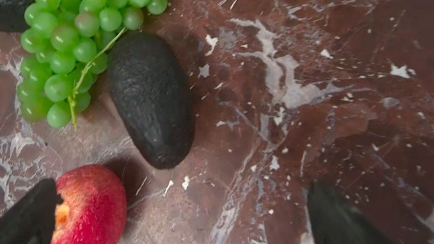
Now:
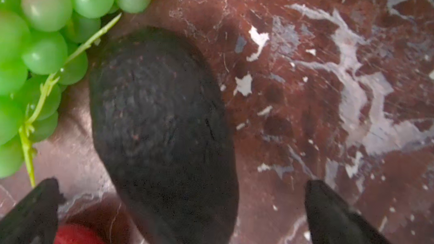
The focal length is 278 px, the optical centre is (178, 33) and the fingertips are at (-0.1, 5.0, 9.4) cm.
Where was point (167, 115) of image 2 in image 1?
[145, 68]
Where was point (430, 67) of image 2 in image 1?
[321, 48]
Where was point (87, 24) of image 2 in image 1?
[107, 37]
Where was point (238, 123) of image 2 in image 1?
[202, 95]
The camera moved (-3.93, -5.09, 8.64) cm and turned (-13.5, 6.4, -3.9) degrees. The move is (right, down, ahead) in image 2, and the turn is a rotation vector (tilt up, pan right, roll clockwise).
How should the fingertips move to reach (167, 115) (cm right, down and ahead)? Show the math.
In image 1: (145, 68)
Lens distortion: small
Without the rotation = (145, 68) rotated by (13.5, -6.4, 3.9) degrees = (113, -1)
Shift in y = -1 − 115 = -116 px
Pixels from centre = -1 − 33 = -34 px
Depth = (focal length × move down − pixels from centre × move ahead) / shift = (278 × (-5.09) − (-34) × 8.64) / (-116) = (-1415.02 − (-293.76)) / (-116) = -1121.26 / (-116) = 9.7 cm
Right of the camera ≈ -0.4 cm
Down from the camera ≈ 2.7 cm
From the fingertips = (right, down, depth) − fingertips = (-0.4, 2.7, 9.7) − (-0.1, 5.0, 9.4) = (-0.3, -2.3, 0.3) cm
Would closing now pinch that exact spot? no
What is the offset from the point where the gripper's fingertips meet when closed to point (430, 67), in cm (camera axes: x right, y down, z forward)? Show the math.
In image 1: (321, 48)
Lens distortion: small
Without the rotation = (321, 48) rotated by (13.5, -6.4, 3.9) degrees = (286, -9)
Shift in x = 286 − 430 = -144 px
Pixels from centre = 286 − 178 = 108 px
Depth = (focal length × move right − pixels from centre × move ahead) / shift = (278 × (-3.93) − 108 × 8.64) / (-144) = (-1092.54 − 933.12) / (-144) = -2025.66 / (-144) = 14.1 cm
Right of the camera ≈ 12.9 cm
Down from the camera ≈ 1.6 cm
From the fingertips = (right, down, depth) − fingertips = (12.9, 1.6, 14.1) − (-0.1, 5.0, 9.4) = (13.0, -3.4, 4.7) cm
Would closing now pinch that exact spot? no
